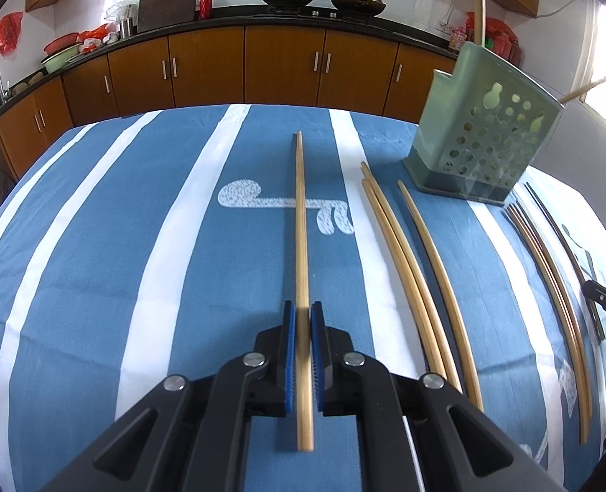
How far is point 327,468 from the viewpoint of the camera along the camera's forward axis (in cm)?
8.1

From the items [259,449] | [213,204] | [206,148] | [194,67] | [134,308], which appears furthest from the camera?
[194,67]

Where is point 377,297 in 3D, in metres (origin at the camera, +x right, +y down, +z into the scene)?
(0.043, 0.029, 0.142)

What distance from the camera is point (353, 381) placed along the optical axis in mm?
67

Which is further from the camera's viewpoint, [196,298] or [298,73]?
[298,73]

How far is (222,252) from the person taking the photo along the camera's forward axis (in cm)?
15.1

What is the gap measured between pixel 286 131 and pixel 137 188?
162mm

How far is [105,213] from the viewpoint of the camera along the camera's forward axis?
0.531 feet

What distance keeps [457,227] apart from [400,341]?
0.401ft

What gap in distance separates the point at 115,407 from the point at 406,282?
0.178 m

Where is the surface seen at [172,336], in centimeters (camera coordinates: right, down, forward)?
(-6.7, 4.7, 11.4)

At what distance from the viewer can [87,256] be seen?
0.135m

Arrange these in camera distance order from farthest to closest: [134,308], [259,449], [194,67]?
[194,67] → [134,308] → [259,449]

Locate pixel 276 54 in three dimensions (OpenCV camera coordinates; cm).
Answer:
(-12.6, -91.4, 97.4)

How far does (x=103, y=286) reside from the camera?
4.89 inches

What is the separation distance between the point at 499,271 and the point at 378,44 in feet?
4.267

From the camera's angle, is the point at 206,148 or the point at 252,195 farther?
the point at 206,148

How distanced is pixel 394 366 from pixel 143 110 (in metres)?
1.558

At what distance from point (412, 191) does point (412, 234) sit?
5.7 cm

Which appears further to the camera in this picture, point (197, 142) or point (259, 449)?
point (197, 142)

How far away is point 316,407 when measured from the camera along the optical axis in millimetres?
100

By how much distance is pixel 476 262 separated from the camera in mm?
167

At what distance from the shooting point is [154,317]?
0.390ft
